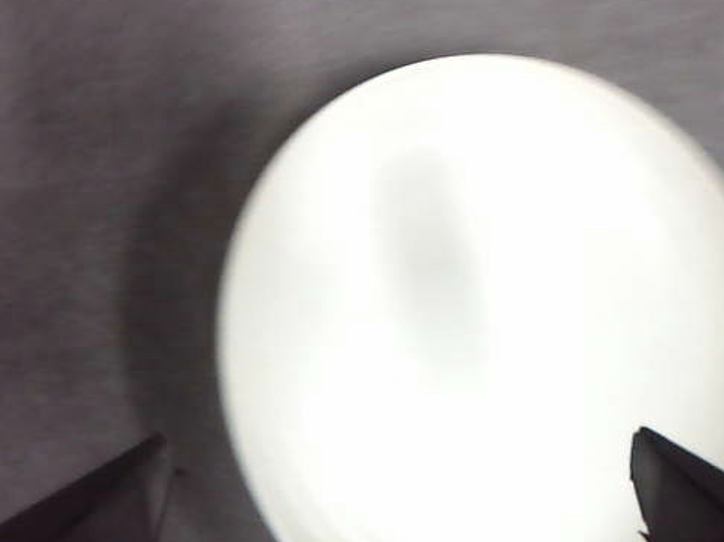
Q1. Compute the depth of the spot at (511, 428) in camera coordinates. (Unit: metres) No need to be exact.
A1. Around 0.23 metres.

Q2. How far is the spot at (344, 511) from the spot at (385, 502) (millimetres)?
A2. Looks like 16 millimetres.

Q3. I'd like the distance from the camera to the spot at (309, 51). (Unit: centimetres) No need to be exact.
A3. That's 25 centimetres.

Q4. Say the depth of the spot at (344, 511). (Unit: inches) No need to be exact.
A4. About 8 inches from the camera.

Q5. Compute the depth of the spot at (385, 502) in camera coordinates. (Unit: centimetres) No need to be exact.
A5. Roughly 22 centimetres from the viewpoint.

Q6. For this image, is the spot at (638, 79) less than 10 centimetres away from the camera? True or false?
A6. false

